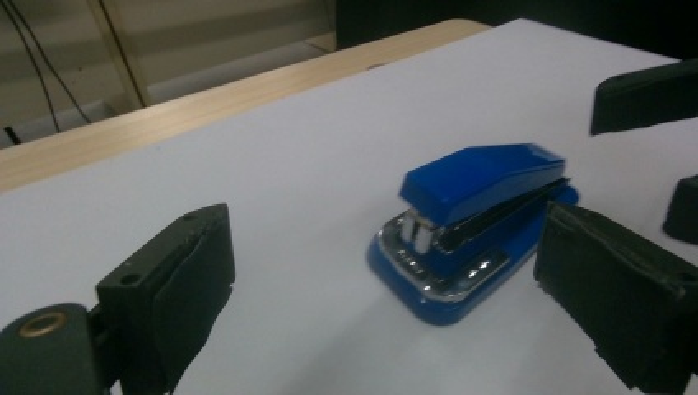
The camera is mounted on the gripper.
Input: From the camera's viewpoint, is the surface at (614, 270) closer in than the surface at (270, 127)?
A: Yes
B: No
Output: A
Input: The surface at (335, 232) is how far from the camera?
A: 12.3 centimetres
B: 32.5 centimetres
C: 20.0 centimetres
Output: C
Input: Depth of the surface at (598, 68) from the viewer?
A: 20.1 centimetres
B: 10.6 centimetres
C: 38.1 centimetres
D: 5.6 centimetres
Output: C
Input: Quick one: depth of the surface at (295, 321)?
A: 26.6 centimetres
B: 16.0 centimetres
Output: B
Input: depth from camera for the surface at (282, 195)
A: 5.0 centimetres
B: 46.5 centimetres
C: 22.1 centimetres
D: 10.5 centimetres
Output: C
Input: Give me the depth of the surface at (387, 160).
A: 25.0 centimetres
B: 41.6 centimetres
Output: A
